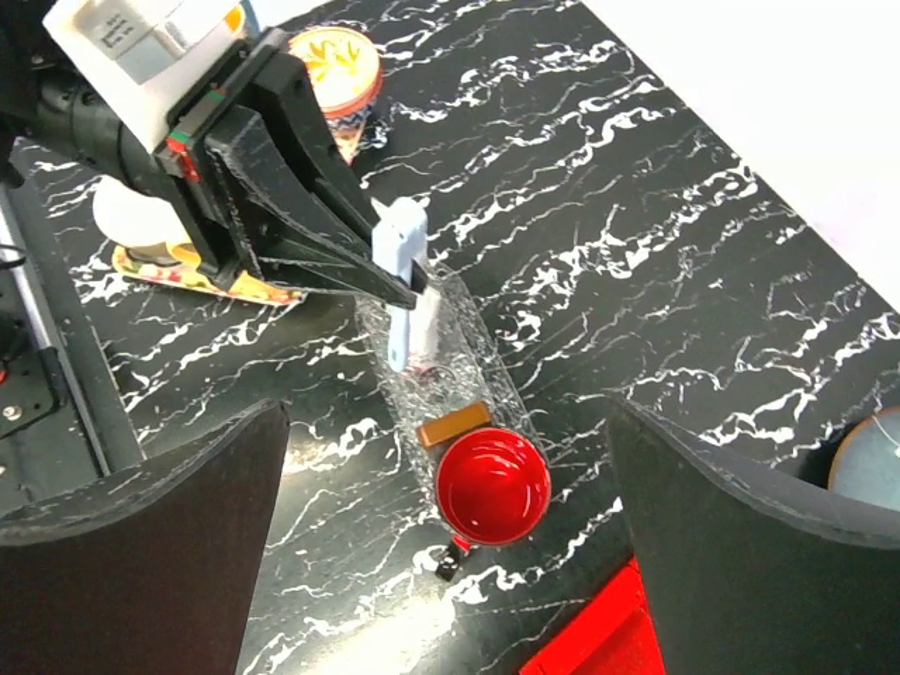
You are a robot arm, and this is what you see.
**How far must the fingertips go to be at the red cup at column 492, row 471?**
0.308 m.

